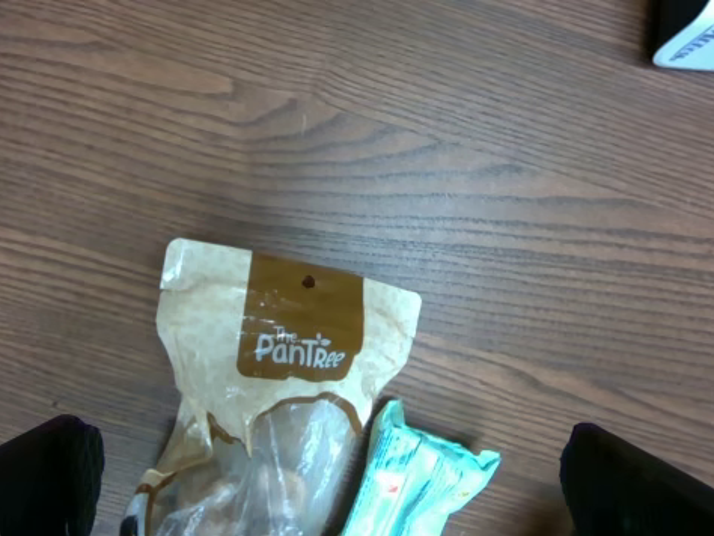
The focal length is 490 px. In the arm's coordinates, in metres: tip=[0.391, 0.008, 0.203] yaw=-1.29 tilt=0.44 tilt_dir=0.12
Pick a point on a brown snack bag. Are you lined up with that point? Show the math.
Brown snack bag: pixel (286, 331)
Where the gripper would land: (302, 331)
Offset right in the picture: about -0.008 m
Offset up in the picture: about 0.000 m
Picture right, in the arm's axes = (cos(yaw), sin(yaw)) = (cos(-1.29), sin(-1.29)) = (0.277, -0.961)
Picture up, in the arm's axes = (-sin(yaw), cos(yaw)) = (0.961, 0.277)
Move = offset right * picture right + offset up * picture up = -0.008 * (0.277, -0.961) + 0.000 * (0.961, 0.277) = (-0.002, 0.008) m
Target = tip + move = (0.391, 0.008) + (-0.002, 0.008) = (0.389, 0.016) m
Distance to move = sqrt((-0.002)^2 + 0.008^2) = 0.008 m
Lined up (within 0.02 m)? 0.008 < 0.02, so yes
